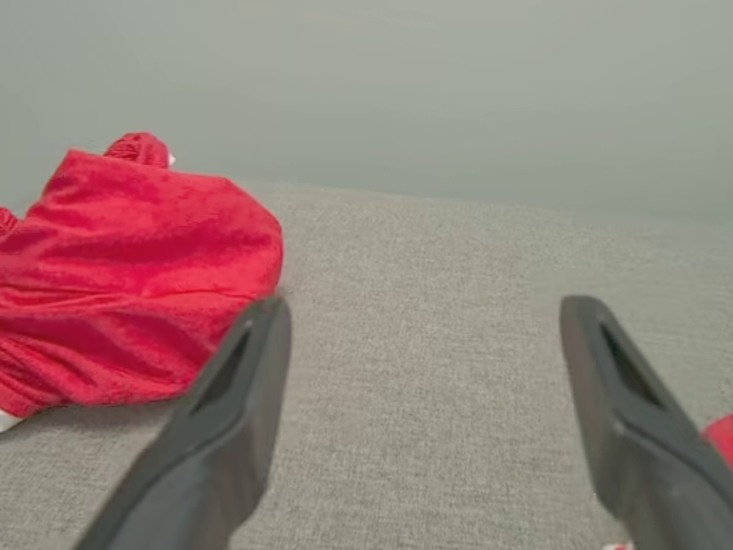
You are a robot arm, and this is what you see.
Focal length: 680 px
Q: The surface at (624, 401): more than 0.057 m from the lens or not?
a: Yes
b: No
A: a
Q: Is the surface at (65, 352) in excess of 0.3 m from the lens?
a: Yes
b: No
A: b
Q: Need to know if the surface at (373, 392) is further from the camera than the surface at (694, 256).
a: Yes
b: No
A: b
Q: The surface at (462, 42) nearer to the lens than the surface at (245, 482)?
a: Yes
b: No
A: b
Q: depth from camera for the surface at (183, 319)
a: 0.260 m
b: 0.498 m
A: a
